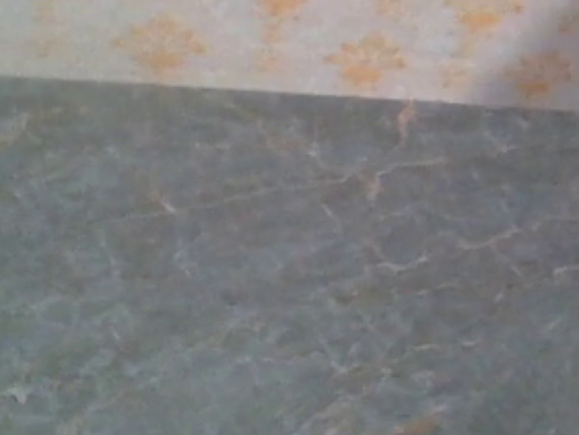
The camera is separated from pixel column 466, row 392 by 18.9 inches.
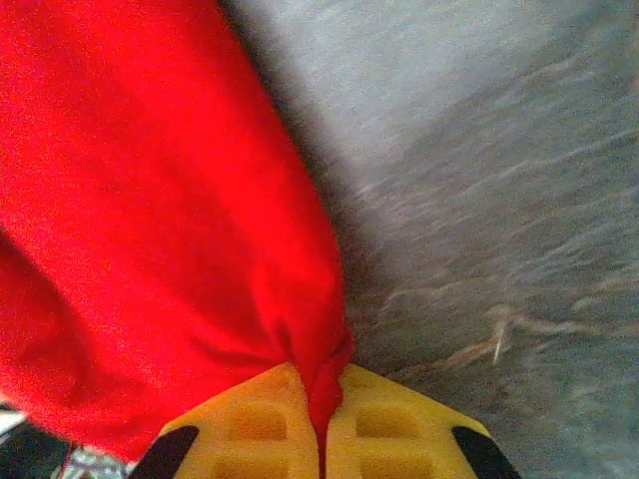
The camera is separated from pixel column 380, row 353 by 3.7 inches.
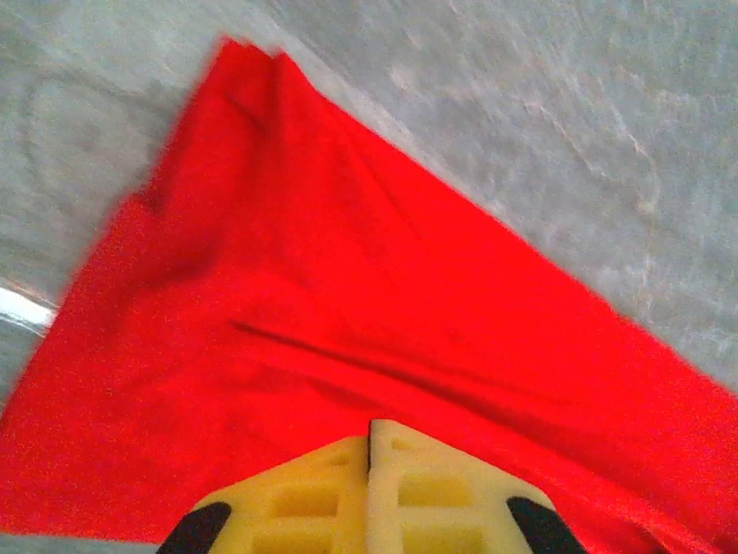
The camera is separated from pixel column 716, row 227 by 10.0 inches.
